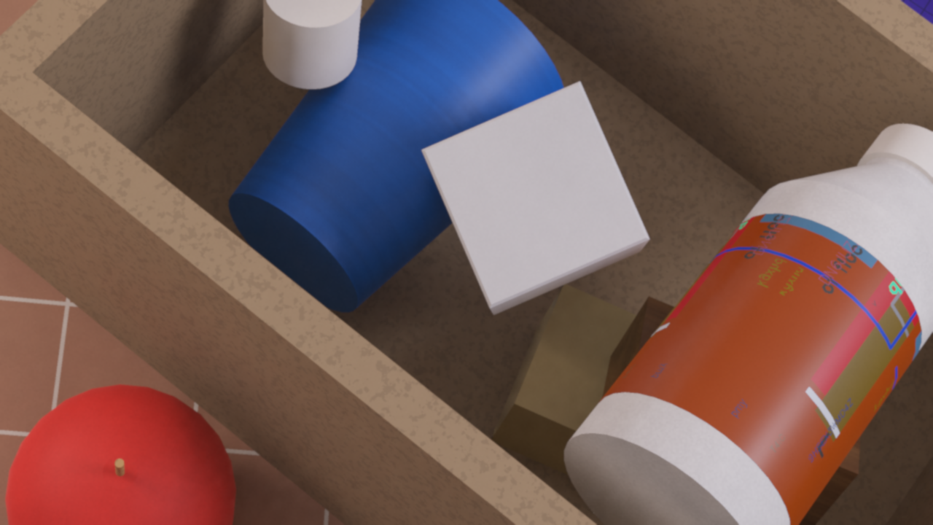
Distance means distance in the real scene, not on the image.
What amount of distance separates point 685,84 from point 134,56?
190mm

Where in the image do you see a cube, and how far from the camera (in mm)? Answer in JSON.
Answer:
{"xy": [536, 197], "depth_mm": 500}

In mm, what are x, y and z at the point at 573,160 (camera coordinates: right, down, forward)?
(30, -29, 500)

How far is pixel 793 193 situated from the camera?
1.661ft

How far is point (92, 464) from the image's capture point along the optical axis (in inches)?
19.87

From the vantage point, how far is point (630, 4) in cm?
60.0

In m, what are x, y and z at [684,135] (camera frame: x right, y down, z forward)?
(0.077, -0.045, 0.637)

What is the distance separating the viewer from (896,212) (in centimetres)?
49.8

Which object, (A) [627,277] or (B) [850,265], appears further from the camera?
(A) [627,277]

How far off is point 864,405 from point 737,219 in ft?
0.509

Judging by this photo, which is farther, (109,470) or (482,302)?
(482,302)

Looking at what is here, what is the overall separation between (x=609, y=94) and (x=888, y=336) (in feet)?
0.601

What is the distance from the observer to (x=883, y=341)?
0.485 metres

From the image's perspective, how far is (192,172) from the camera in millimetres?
603

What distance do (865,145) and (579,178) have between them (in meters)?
0.122

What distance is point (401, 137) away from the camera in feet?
1.788

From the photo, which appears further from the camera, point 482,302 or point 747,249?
point 482,302

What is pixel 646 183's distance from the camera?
62.8cm

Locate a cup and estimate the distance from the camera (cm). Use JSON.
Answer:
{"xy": [369, 139], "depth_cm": 54.3}
